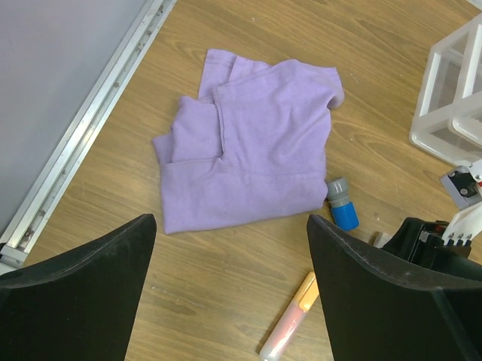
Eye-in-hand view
tool tip to the purple cloth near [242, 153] (centimeters)	19
